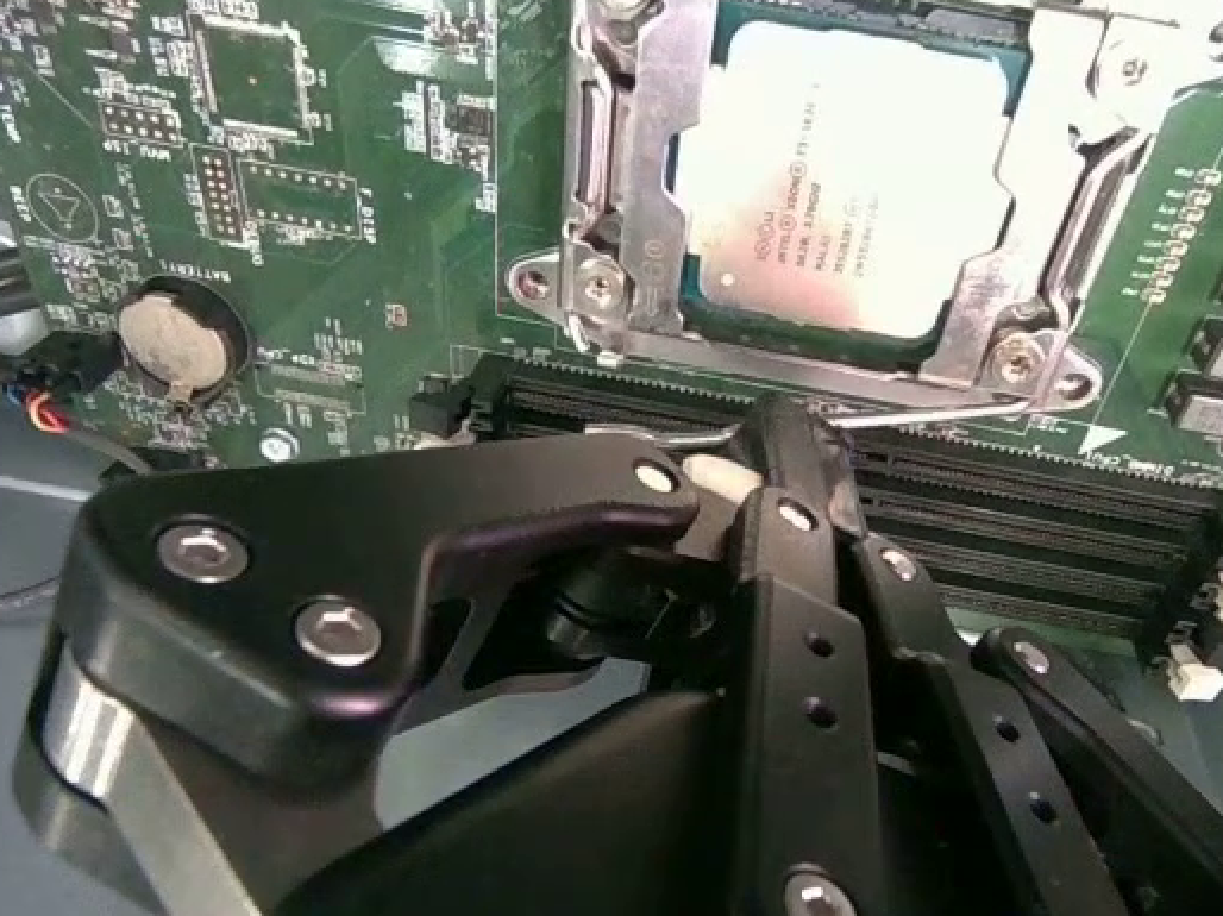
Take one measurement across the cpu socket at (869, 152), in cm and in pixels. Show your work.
True size: about 8.4 cm
Opposite edges: (569, 101), (1125, 197)
Size in the image = sqrt((1125 - 569)^2 + (197 - 101)^2) = 564 px
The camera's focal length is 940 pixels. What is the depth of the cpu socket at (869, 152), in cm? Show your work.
Distance = focal length * true size / size in the image = 940 * 8.4 / 564 = 14.0 cm
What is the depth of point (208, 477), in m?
0.08
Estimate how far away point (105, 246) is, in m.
0.17
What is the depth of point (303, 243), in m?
0.17
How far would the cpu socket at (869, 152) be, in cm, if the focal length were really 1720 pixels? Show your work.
Distance = focal length * true size / size in the image = 1720 * 8.4 / 564 = 25.6 cm
